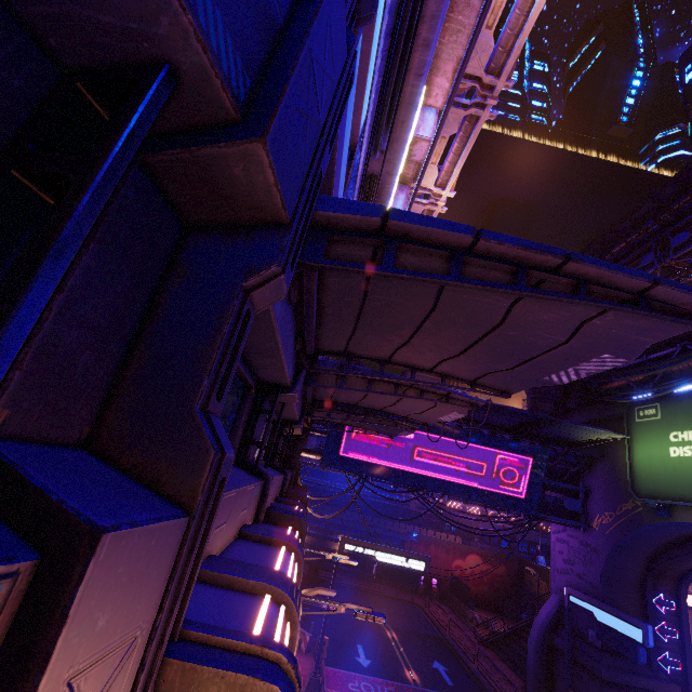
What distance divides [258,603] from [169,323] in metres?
2.27

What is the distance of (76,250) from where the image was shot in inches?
41.7

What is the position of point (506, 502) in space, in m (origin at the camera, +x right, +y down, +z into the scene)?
(10.21, 9.93, 22.00)

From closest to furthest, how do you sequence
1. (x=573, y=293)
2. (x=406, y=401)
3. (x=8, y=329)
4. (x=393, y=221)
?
1. (x=8, y=329)
2. (x=393, y=221)
3. (x=573, y=293)
4. (x=406, y=401)

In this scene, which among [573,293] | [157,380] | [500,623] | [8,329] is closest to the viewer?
[8,329]

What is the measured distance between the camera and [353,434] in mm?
21875

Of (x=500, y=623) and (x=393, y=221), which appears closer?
(x=393, y=221)

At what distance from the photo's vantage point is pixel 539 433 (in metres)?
22.0

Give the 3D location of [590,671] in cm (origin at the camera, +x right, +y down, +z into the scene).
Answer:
(1374, 1828, 1941)

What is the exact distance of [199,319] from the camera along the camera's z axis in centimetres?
173

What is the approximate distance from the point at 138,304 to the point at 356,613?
897 cm

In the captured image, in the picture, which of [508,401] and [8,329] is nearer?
[8,329]

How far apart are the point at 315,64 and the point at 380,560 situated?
2238 cm

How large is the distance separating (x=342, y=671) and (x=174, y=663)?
26196 mm

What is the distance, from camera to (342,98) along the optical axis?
2.46 meters

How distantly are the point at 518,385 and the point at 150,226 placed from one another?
247 inches

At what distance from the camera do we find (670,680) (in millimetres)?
19250

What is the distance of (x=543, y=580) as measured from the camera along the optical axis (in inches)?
1453

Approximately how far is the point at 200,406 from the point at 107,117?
126 cm

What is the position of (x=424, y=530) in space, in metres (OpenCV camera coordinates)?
(9.49, 22.31, 41.88)

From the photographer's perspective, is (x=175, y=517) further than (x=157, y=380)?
No

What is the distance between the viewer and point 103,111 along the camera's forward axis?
1383 mm

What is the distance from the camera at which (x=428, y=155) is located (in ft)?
23.1
